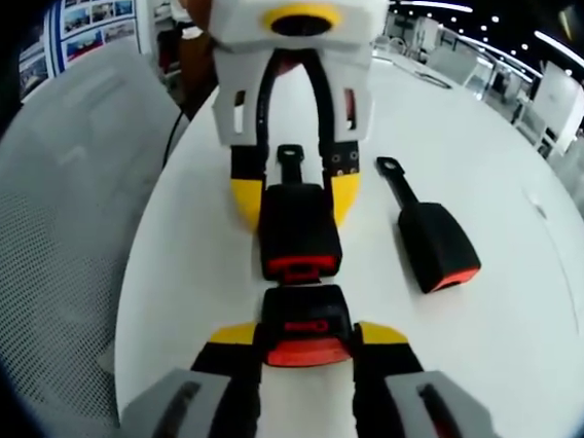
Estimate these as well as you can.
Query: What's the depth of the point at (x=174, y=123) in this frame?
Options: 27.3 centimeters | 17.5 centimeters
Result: 27.3 centimeters
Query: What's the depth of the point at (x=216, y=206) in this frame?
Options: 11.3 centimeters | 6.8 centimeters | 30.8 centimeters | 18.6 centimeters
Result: 18.6 centimeters
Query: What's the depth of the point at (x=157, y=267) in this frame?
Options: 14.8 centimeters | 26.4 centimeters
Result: 14.8 centimeters
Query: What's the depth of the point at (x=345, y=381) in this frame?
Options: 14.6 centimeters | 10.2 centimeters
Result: 10.2 centimeters
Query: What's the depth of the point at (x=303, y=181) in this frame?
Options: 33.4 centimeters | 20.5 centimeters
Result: 20.5 centimeters
